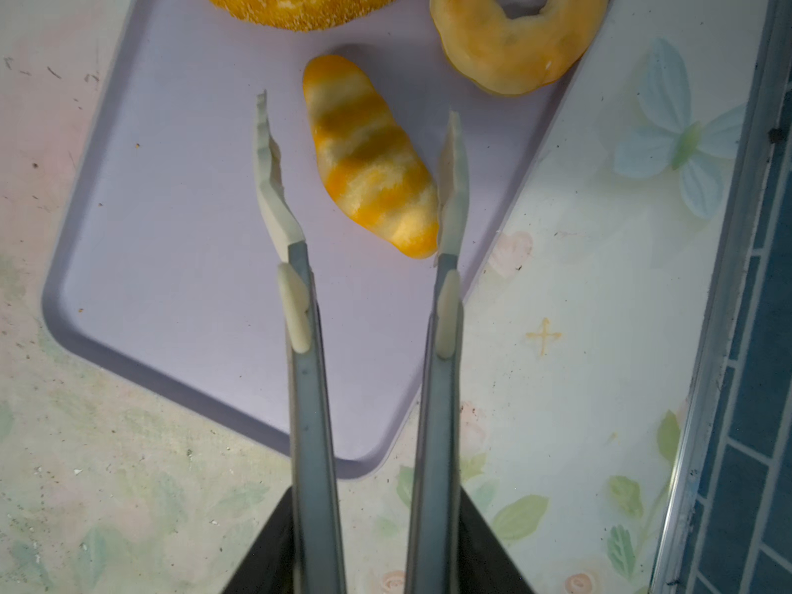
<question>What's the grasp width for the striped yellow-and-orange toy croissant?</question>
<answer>To fit around the striped yellow-and-orange toy croissant, the fingers should spread 0.058 meters.</answer>
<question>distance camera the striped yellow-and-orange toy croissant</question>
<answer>The striped yellow-and-orange toy croissant appears at a camera distance of 0.194 meters.</answer>
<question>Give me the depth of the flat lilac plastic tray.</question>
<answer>From where the picture was taken, the flat lilac plastic tray is about 0.237 meters away.</answer>
